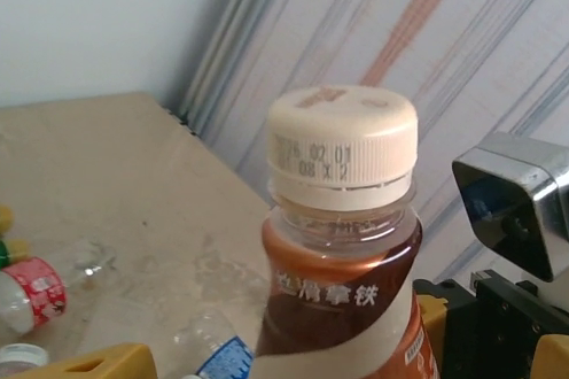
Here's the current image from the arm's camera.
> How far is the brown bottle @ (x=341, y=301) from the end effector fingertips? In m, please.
approx. 0.012 m
